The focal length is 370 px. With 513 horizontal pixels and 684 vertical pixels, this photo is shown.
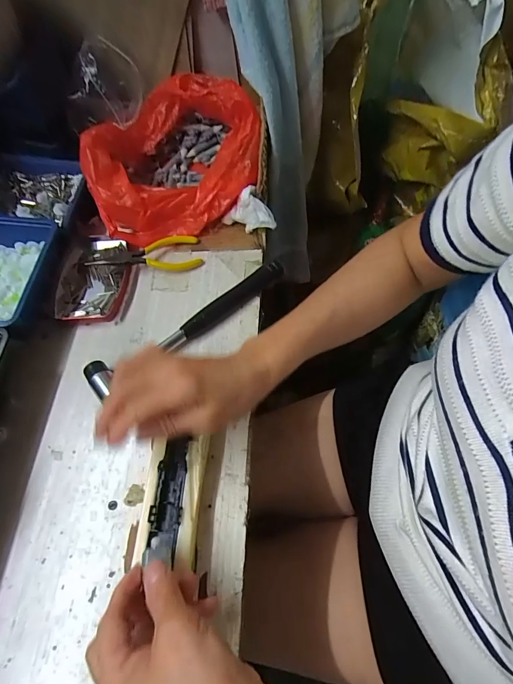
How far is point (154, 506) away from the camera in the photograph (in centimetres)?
29.6

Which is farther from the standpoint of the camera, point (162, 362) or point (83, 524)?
point (83, 524)

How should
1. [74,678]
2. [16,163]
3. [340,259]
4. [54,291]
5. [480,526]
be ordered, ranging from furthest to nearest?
[340,259] > [16,163] > [54,291] > [74,678] > [480,526]

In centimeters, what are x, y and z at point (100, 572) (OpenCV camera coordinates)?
(-12.5, 18.5, 29.7)

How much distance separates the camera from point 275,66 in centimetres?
40.2

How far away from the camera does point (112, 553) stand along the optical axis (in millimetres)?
302

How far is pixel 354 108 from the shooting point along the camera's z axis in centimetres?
48.1

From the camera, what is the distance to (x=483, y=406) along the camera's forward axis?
219 millimetres

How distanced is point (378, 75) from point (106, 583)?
2.508 feet

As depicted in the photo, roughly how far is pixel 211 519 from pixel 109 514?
8.9 centimetres

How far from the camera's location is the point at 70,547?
30.8cm

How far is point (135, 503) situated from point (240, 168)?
38.4cm

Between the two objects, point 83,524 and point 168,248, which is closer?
point 83,524

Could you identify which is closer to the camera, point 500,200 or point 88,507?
point 500,200

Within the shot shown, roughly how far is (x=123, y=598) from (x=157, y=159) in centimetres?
52.3

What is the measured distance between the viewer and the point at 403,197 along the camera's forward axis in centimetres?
66.6

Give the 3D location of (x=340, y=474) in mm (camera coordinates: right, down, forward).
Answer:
(103, 161, 451)

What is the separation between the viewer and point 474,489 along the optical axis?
0.218 metres

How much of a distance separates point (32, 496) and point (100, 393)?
0.106 metres

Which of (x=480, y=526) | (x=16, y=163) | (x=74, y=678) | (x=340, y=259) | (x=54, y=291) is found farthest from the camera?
(x=340, y=259)

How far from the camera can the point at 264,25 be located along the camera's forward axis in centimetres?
37.5

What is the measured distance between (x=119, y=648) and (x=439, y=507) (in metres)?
0.220

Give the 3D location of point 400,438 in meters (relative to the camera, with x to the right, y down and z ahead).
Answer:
(0.137, 0.092, 0.352)
